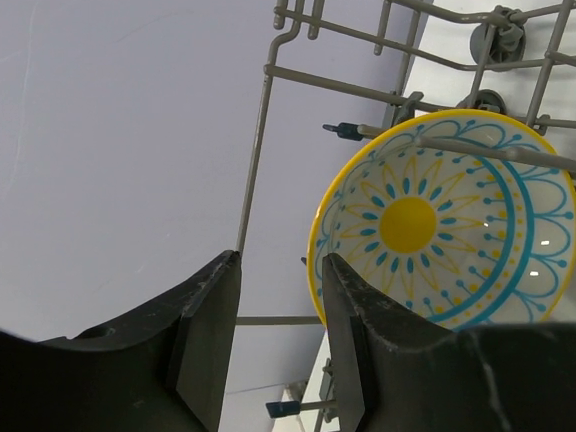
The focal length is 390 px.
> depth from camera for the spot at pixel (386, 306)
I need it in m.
0.089 m
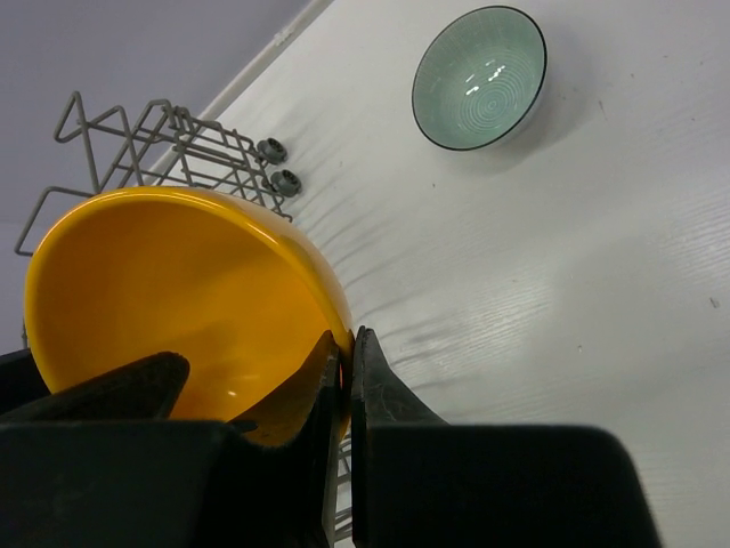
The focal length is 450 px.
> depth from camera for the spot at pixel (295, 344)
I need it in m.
0.183 m
